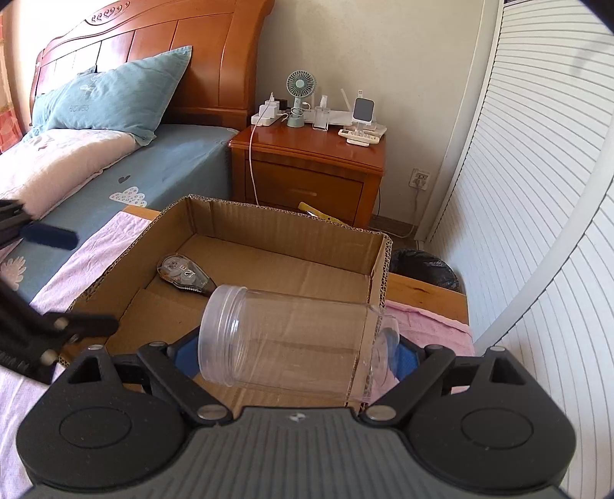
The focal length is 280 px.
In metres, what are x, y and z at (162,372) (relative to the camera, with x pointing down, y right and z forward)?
(0.031, -0.038, 0.069)

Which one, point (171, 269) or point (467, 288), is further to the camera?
point (467, 288)

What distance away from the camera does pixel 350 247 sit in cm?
31.5

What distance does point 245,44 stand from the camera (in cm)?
76.8

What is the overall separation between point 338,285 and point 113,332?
235 millimetres

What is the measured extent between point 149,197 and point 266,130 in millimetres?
468

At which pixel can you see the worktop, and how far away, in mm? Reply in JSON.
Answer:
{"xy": [426, 286], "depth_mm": 349}

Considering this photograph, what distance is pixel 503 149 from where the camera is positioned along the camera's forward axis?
616 mm

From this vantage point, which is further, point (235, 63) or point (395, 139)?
point (395, 139)

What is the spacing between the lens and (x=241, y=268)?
13.02 inches

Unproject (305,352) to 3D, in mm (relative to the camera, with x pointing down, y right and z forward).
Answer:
(39, 4, 119)

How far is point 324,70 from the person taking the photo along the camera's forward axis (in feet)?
3.03

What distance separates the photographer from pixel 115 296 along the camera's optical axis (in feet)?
0.81

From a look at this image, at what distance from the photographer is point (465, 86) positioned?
80.1cm

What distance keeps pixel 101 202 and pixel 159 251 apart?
44.7 cm

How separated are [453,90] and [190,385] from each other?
121.2cm

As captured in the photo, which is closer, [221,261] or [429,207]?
[221,261]

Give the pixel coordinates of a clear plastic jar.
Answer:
[292, 338]

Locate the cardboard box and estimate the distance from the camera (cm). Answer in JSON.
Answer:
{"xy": [269, 246], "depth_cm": 34.7}

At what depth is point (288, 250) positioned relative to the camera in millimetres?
342
